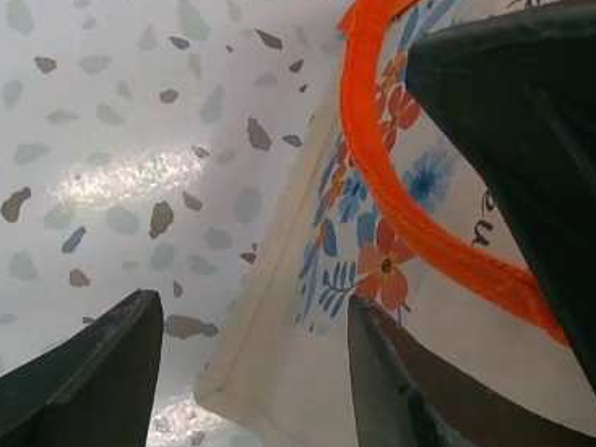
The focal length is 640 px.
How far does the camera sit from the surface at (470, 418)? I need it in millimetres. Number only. 79
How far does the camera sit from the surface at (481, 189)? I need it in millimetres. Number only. 208
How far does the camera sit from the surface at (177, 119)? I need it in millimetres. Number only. 350
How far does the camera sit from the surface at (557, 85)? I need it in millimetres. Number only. 88
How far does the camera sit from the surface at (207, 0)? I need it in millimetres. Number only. 361
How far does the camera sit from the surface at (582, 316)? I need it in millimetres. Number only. 96
